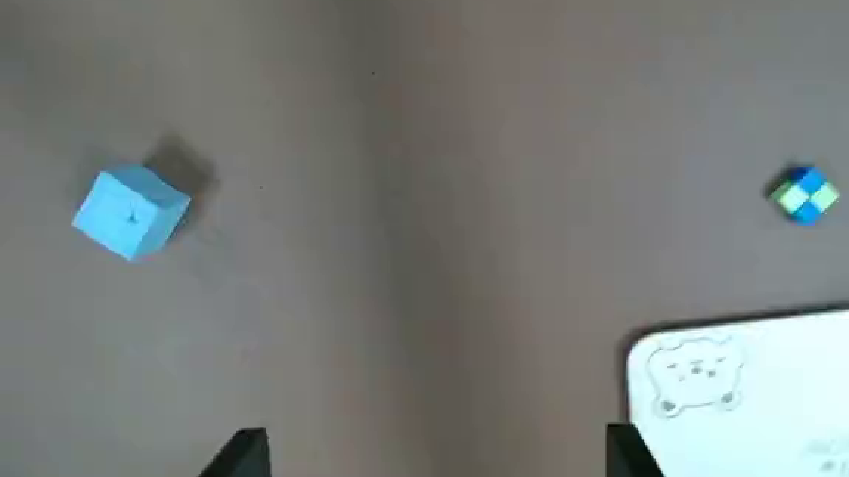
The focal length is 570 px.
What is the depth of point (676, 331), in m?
0.57
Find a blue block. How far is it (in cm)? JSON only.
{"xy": [129, 211], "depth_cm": 49.2}
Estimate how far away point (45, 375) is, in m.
0.59
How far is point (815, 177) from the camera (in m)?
0.52
